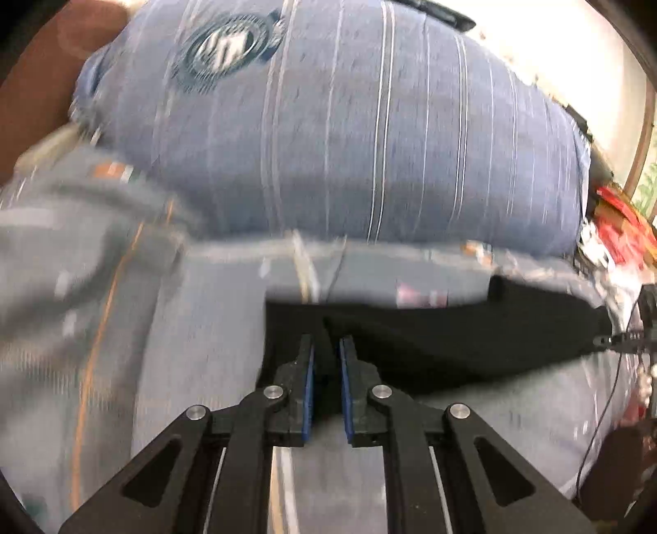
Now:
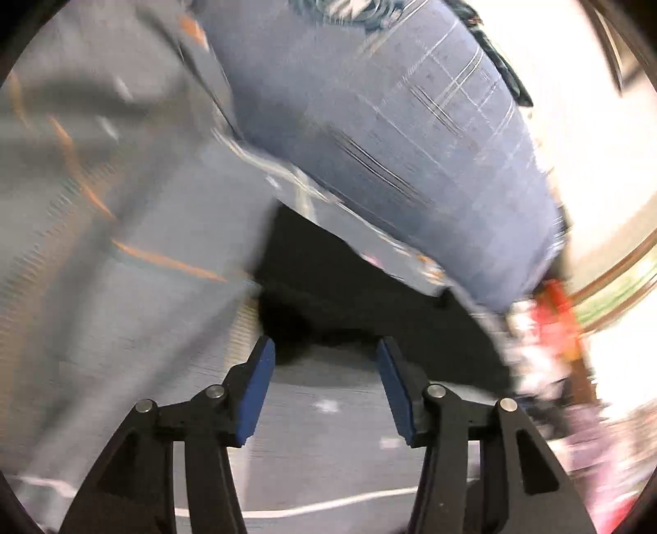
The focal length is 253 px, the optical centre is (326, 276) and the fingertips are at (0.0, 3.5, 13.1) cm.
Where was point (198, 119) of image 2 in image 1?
[160, 253]
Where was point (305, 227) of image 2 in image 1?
[308, 310]
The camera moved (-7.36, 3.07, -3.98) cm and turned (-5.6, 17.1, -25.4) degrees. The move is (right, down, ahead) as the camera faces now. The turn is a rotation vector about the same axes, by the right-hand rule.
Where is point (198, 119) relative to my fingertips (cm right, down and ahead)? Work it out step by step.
Match in image 1: (160, 253)
Lens distortion: large, but it mostly cancels out here
Corrected for the turn = (160, 253) rotated by (5.6, -17.1, 25.4) degrees = (60, 105)
Shift in x = 60 - 198 = -138 px
Pixels from centre = 60 - 326 = -266 px
Depth = (focal length * move right - pixels from centre * move ahead) / shift = (253 * (-7.36) - (-266) * (-3.98)) / (-138) = (-1862.08 - 1058.68) / (-138) = -2920.76 / (-138) = 21.2 cm
Right of the camera ≈ -14.1 cm
Down from the camera ≈ -17.1 cm
Offset = (right, down, depth) - fingertips = (-14.1, -17.1, 21.2) - (0.0, 3.5, 13.1) = (-14.1, -20.6, 8.1) cm
Between the fingers? no
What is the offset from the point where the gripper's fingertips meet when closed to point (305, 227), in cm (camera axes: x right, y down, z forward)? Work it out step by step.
Match in image 1: (308, 310)
Lens distortion: small
Corrected for the turn = (308, 310) rotated by (5.6, -17.1, 25.4) degrees = (222, 258)
Shift in x = 222 - 305 = -83 px
Pixels from centre = 222 - 326 = -104 px
Depth = (focal length * move right - pixels from centre * move ahead) / shift = (253 * (-7.36) - (-104) * (-3.98)) / (-83) = (-1862.08 - 413.92) / (-83) = -2276 / (-83) = 27.4 cm
Right of the camera = (x - centre x) * depth / focal length = (305 - 326) * 27.4 / 253 = -2.3 cm
Down from the camera = (y - centre y) * depth / focal length = (227 - 276) * 27.4 / 253 = -5.3 cm
Offset = (right, down, depth) - fingertips = (-2.3, -5.3, 27.4) - (0.0, 3.5, 13.1) = (-2.3, -8.8, 14.3) cm
Between the fingers? no
